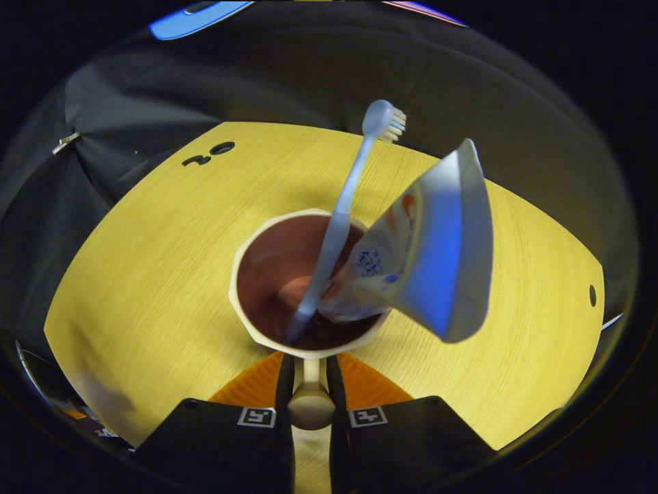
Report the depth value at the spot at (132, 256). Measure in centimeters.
The depth is 23.1 centimeters.

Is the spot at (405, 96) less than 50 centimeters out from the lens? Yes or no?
Yes.

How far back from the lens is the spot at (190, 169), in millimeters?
Estimated at 340 millimeters.

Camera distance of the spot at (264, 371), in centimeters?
The depth is 10.1 centimeters.

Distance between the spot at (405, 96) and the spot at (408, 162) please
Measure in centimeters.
It's about 12.8 centimeters.

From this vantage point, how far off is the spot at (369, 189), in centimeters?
The depth is 28.6 centimeters.

